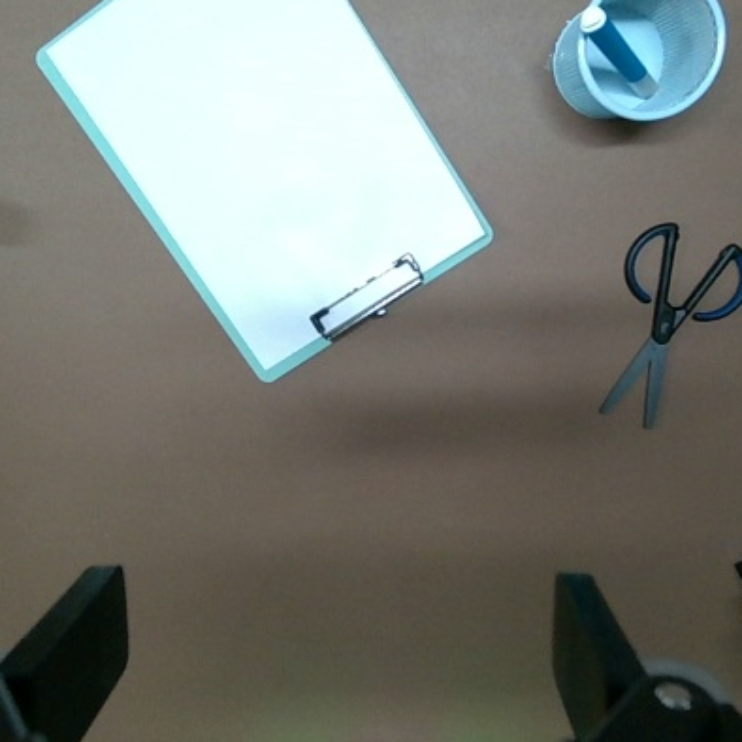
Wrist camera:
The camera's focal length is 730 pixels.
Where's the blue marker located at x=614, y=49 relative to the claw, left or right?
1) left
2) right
2
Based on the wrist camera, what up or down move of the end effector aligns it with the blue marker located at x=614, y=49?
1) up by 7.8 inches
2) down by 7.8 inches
1
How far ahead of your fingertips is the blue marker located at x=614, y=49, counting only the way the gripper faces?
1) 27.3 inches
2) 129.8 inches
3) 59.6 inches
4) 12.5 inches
4
